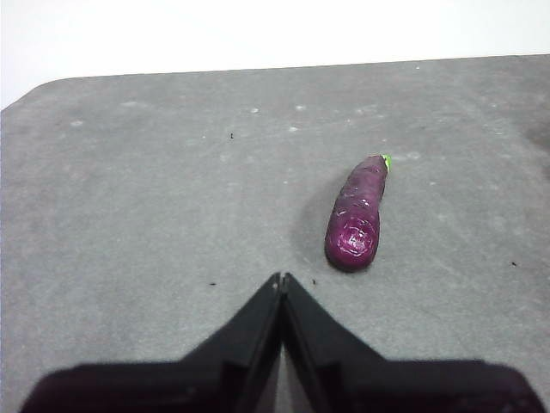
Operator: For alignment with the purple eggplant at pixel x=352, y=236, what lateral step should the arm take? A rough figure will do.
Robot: Right by 0.05 metres
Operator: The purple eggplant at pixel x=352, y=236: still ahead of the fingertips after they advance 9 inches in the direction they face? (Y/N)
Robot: N
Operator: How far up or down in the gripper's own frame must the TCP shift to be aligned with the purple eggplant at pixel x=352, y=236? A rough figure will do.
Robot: Down by 0.04 metres
